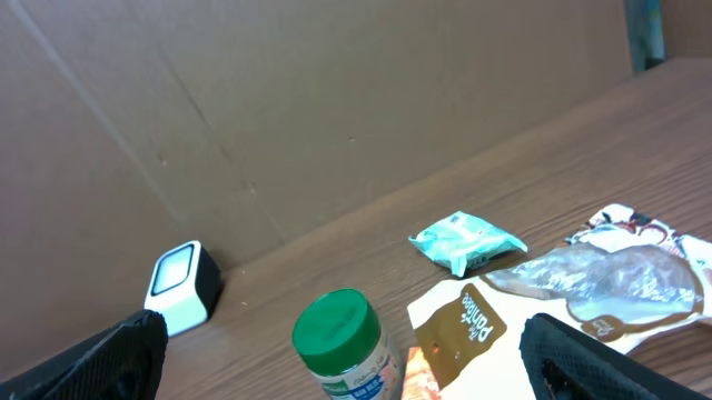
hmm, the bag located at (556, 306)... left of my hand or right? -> Right
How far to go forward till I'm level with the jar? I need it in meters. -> 0.115 m
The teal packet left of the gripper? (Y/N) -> N
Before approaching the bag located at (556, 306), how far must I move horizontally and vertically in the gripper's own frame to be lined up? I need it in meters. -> Right: 0.144 m, then down: 0.103 m
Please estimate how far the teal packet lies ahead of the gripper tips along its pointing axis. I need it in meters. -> 0.245 m
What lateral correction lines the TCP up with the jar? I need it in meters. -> Left: 0.005 m
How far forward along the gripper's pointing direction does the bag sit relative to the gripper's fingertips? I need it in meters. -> 0.128 m
